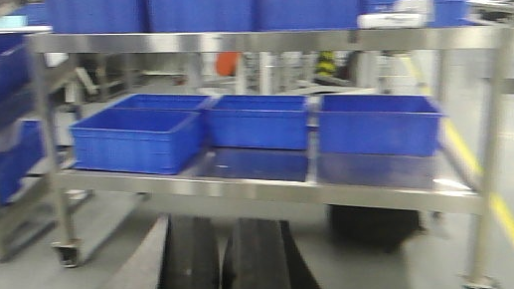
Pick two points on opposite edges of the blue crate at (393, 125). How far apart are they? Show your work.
Real size ~ 41.3 cm
Edges: (319, 124), (438, 126)
Size in pixels = sqrt((438 - 319)**2 + (126 - 124)**2) = 119 px
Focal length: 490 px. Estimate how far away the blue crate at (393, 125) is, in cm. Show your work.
Depth = focal length * real size / size in pixels = 490 * 41.3 / 119 = 170.1 cm
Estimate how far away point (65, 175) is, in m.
1.763
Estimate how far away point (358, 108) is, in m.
2.001
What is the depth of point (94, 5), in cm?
160.8
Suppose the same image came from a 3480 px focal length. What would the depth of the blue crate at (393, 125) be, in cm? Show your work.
Depth = focal length * real size / size in pixels = 3480 * 41.3 / 119 = 1207.8 cm
